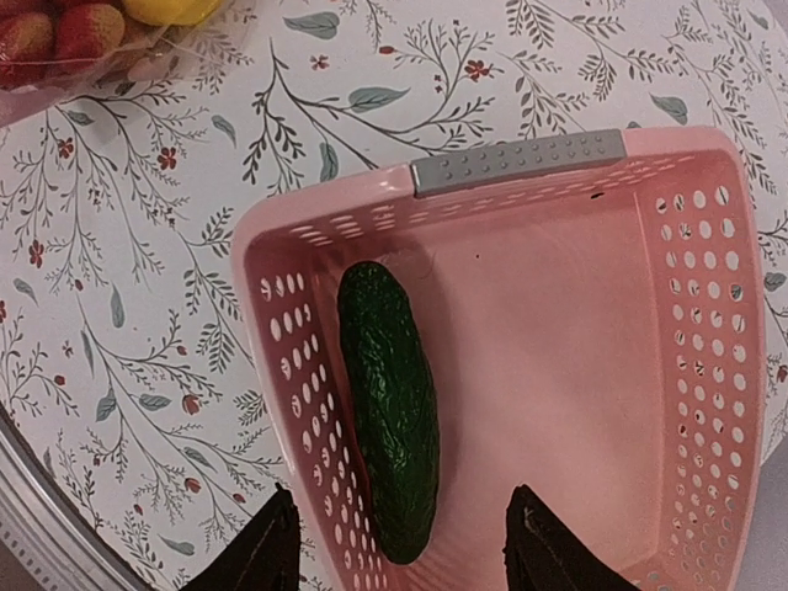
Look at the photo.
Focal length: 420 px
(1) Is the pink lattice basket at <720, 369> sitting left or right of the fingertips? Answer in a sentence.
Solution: It's right for the pink lattice basket at <720, 369>.
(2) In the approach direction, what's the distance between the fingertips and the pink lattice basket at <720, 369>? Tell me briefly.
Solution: Close to 69 mm.
